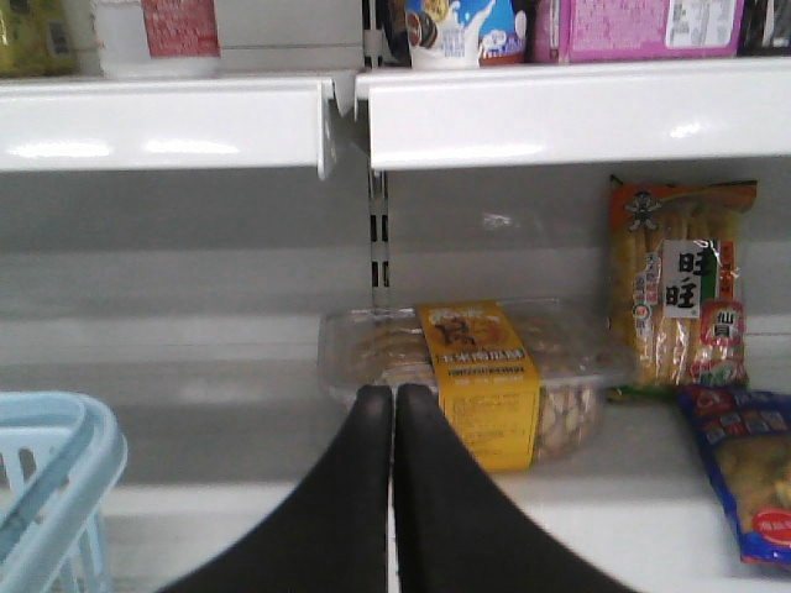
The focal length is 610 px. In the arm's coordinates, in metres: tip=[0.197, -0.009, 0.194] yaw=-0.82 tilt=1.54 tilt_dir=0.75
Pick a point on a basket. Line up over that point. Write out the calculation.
Basket: at (37, 542)
Where the gripper would land: below the image
Gap right in the image ~ -0.138 m
Gap up in the image ~ 0.078 m
Image right, in the arm's axes = (cos(yaw), sin(yaw)) = (cos(-0.82), sin(-0.82)) = (0.682, -0.731)
Image up, in the arm's axes = (-sin(yaw), cos(yaw)) = (0.731, 0.682)
Move = gap right * image right + gap up * image up = -0.138 * (0.682, -0.731) + 0.078 * (0.731, 0.682) = (-0.037, 0.154) m
Target = tip + move = (0.197, -0.009) + (-0.037, 0.154) = (0.160, 0.145) m
Length of the move = sqrt((-0.037)**2 + 0.154**2) = 0.158 m
Lined up to begin with (within 0.02 m)? 0.158 >= 0.02, so no
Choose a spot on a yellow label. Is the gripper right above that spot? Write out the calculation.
Yellow label: at (485, 370)
Where the gripper would land: below the image
Gap right in the image ~ 0.062 m
Gap up in the image ~ 0.282 m
Image right, in the arm's axes = (cos(yaw), sin(yaw)) = (cos(-0.82), sin(-0.82)) = (0.682, -0.731)
Image up, in the arm's axes = (-sin(yaw), cos(yaw)) = (0.731, 0.682)
Move = gap right * image right + gap up * image up = 0.062 * (0.682, -0.731) + 0.282 * (0.731, 0.682) = (0.248, 0.147) m
Target = tip + move = (0.197, -0.009) + (0.248, 0.147) = (0.445, 0.138) m
Length of the move = sqrt(0.248**2 + 0.147**2) = 0.288 m
Lined up (within 0.02 m)? 0.288 >= 0.02, so no
